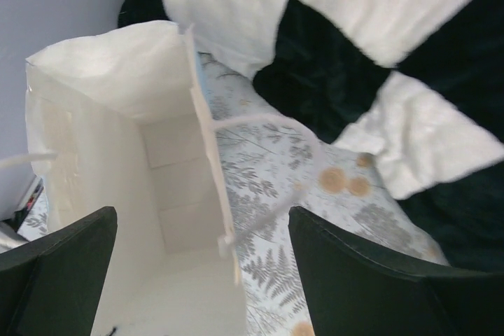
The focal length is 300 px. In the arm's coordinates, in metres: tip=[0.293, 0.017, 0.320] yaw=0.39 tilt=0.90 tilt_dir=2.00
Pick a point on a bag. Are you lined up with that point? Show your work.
Bag: at (113, 115)
Spot straight below the gripper: (217, 188)
Error right in the image ≈ -0.123 m
Error up in the image ≈ 0.090 m
Image right, in the arm's axes = (cos(yaw), sin(yaw)) = (cos(0.39), sin(0.39)) = (0.925, 0.380)
Image up, in the arm's axes = (-sin(yaw), cos(yaw)) = (-0.380, 0.925)
Move = error right × image right + error up × image up = -0.123 × (0.925, 0.380) + 0.090 × (-0.380, 0.925) = (-0.148, 0.037) m
New position = tip + move = (0.293, 0.017) + (-0.148, 0.037) = (0.145, 0.054) m
Length of the move = √((-0.148)² + 0.037²) = 0.153 m
Lined up (within 0.02 m)? 0.153 ≥ 0.02, so no
